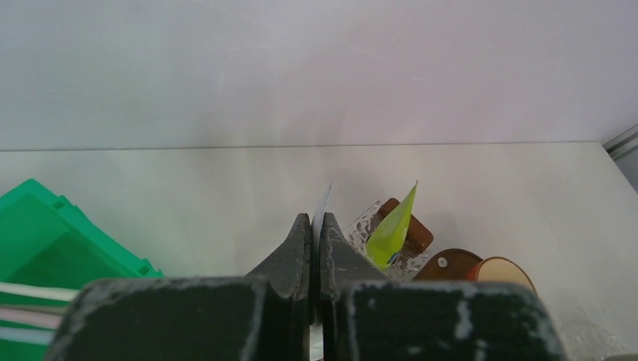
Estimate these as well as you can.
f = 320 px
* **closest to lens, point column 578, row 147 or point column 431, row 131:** Point column 431, row 131
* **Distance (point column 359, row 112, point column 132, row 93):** 242 millimeters
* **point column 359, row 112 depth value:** 394 millimeters
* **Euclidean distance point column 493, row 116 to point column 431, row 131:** 88 millimeters
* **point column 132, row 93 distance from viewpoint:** 305 millimeters
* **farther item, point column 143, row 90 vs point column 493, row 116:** Point column 493, row 116
